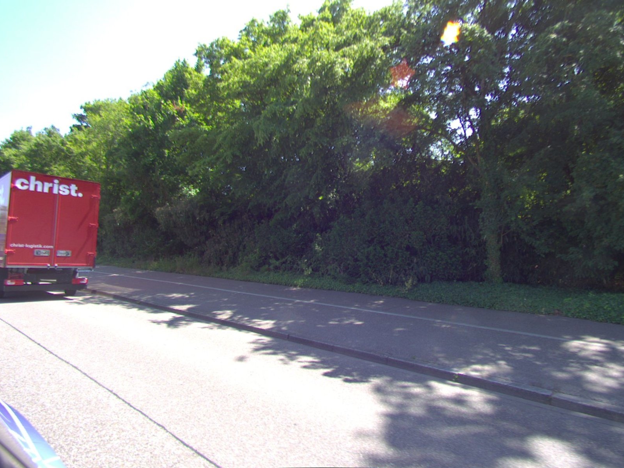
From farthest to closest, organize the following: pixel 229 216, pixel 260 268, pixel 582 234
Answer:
pixel 229 216, pixel 260 268, pixel 582 234

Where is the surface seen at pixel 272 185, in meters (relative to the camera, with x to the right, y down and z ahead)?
(-1.63, -1.95, 16.24)

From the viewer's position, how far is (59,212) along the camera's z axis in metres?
10.5

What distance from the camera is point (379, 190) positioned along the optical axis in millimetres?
14335

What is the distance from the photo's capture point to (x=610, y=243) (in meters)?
8.46

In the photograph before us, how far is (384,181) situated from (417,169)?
1.46m

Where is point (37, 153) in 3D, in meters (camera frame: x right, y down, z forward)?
(-24.57, -6.97, 35.89)

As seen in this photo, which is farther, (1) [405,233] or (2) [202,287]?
(2) [202,287]

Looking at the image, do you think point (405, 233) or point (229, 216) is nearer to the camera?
point (405, 233)

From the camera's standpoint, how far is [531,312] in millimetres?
7856

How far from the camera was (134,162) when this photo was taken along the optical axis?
22554mm

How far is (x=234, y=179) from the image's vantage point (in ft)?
60.5

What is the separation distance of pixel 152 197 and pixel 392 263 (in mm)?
17936

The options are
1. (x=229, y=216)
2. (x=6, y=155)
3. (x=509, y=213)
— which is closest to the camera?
(x=509, y=213)

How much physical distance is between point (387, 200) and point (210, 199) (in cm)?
1152

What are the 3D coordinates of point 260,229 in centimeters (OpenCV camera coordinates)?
(-245, -23, 1882)

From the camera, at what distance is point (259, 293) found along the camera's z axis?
12.4 m

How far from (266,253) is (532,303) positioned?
9.73 m

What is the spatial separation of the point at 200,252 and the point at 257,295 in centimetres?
915

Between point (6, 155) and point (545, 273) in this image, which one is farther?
point (6, 155)

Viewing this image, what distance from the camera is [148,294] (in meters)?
13.1

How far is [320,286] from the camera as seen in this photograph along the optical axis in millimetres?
12435

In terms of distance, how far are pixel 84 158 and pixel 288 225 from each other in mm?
29370
